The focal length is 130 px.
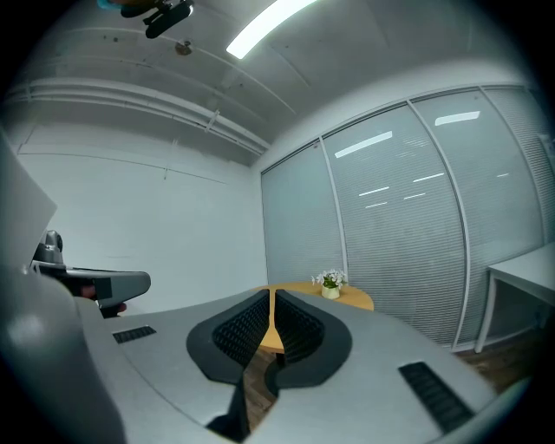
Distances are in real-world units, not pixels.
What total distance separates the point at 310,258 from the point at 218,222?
45.96 inches

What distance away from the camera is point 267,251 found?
1.763 metres

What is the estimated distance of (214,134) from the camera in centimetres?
175.4

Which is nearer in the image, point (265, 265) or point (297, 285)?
point (297, 285)

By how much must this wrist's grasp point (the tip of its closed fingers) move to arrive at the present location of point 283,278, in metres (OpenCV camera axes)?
(0.078, 0.644, 1.450)

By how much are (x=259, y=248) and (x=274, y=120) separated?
2.117 metres

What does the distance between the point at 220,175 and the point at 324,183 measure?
4.561 ft

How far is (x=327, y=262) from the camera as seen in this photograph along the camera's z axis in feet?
4.061

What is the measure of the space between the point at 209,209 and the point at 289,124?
165.7cm

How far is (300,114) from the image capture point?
155.2cm

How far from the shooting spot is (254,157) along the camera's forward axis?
6.960ft

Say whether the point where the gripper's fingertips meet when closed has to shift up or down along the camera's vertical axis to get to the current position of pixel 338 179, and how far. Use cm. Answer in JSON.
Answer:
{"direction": "up", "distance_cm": 49.0}

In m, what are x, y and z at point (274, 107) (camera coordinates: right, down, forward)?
(-0.051, -1.988, 1.834)

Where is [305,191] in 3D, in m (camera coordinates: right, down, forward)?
(0.326, -0.366, 1.466)

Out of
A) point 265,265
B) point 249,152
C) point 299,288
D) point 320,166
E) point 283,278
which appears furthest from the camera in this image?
point 249,152

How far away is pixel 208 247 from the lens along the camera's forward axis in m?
1.389

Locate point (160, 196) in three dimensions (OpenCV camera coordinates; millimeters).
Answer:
(-1240, -282, 1108)

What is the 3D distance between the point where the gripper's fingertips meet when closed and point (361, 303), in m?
0.819

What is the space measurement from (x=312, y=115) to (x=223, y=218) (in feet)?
5.917

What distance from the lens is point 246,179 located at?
205.7 centimetres

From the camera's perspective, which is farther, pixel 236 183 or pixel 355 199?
pixel 236 183

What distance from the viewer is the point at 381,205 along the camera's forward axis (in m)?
0.953

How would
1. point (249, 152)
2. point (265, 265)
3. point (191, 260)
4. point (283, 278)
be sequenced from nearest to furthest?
point (191, 260), point (283, 278), point (265, 265), point (249, 152)

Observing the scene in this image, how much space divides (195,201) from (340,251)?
1.667 m

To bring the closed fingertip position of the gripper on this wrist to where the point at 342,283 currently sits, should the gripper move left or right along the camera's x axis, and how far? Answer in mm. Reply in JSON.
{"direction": "right", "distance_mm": 448}

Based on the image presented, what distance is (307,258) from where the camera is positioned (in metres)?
1.383

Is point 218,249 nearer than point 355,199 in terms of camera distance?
No
